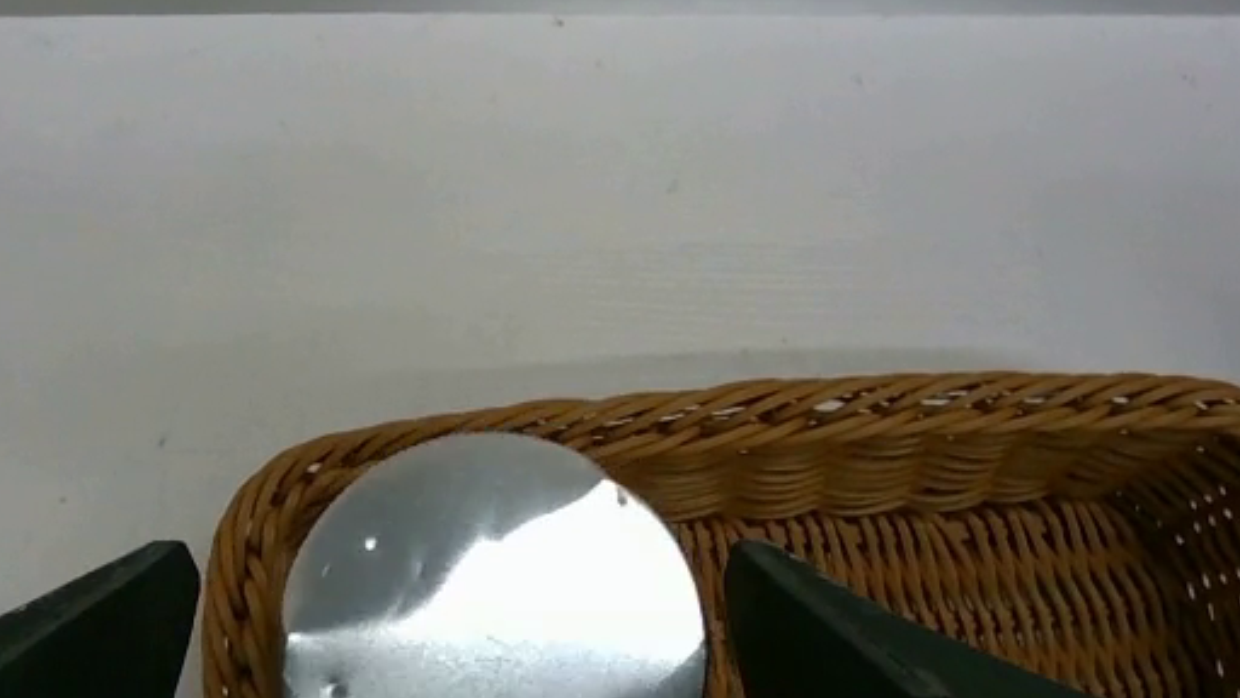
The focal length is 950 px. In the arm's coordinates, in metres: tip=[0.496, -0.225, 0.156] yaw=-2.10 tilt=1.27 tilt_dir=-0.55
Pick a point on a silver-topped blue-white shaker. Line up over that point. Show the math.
Silver-topped blue-white shaker: at (495, 643)
Going straight down, the gripper lands at: (456, 564)
Error right in the image: about 0.004 m
Error up in the image: about -0.017 m
Image right, in the arm's axes = (cos(yaw), sin(yaw)) = (cos(-2.10), sin(-2.10)) = (-0.505, -0.863)
Image up, in the arm's axes = (-sin(yaw), cos(yaw)) = (0.863, -0.505)
Move = error right * image right + error up * image up = 0.004 * (-0.505, -0.863) + (-0.017) * (0.863, -0.505) = (-0.017, 0.005) m
New position = tip + move = (0.496, -0.225) + (-0.017, 0.005) = (0.479, -0.220) m
Length of the move = sqrt((-0.017)^2 + 0.005^2) = 0.018 m
Lined up before the move (within 0.02 m)? 0.018 < 0.02, so yes
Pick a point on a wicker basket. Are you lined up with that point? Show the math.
Wicker basket: at (892, 410)
Going straight down, the gripper lands at: (456, 564)
Error right in the image: about 0.117 m
Error up in the image: about 0.065 m
Image right, in the arm's axes = (cos(yaw), sin(yaw)) = (cos(-2.10), sin(-2.10)) = (-0.505, -0.863)
Image up, in the arm's axes = (-sin(yaw), cos(yaw)) = (0.863, -0.505)
Move = error right * image right + error up * image up = 0.117 * (-0.505, -0.863) + 0.065 * (0.863, -0.505) = (-0.003, -0.134) m
New position = tip + move = (0.496, -0.225) + (-0.003, -0.134) = (0.493, -0.359) m
Length of the move = sqrt((-0.003)^2 + (-0.134)^2) = 0.134 m
Lined up (within 0.02 m)? 0.134 >= 0.02, so no
